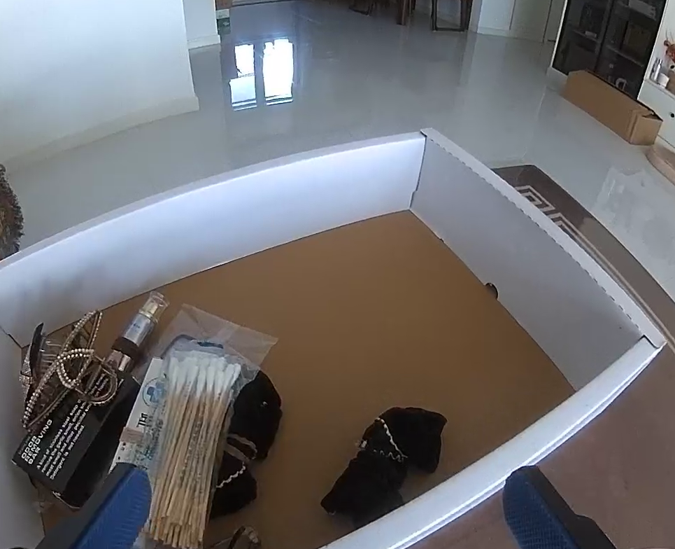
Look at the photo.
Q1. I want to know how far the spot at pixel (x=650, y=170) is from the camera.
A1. Around 2.00 m.

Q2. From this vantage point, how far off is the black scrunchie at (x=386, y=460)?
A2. 0.25 m.

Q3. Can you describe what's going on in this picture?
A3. A shallow white-sided box with a brown bottom holds a cluster of small personal items, including cotton swabs and black fabric hair accessories, in a room with a shiny tiled floor.

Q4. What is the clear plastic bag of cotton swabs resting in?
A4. It is in the open box with white sides and a brown bottom.

